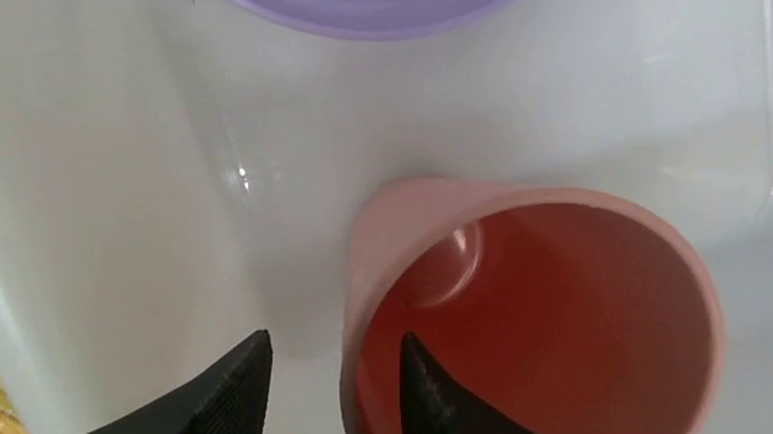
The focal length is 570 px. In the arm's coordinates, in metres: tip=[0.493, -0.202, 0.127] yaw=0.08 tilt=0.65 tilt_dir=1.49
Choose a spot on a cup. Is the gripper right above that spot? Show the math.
Cup: at (561, 300)
Where the gripper would land: (331, 339)
Error right in the image ≈ 0.077 m
Error up in the image ≈ 0.001 m
Image right, in the arm's axes = (cos(yaw), sin(yaw)) = (cos(0.08), sin(0.08)) = (0.997, 0.080)
Image up, in the arm's axes = (-sin(yaw), cos(yaw)) = (-0.080, 0.997)
Move = error right * image right + error up * image up = 0.077 * (0.997, 0.080) + 0.001 * (-0.080, 0.997) = (0.077, 0.007) m
Target = tip + move = (0.493, -0.202) + (0.077, 0.007) = (0.570, -0.195) m
Length of the move = sqrt(0.077^2 + 0.007^2) = 0.077 m
Lined up (within 0.02 m)? 0.077 >= 0.02, so no
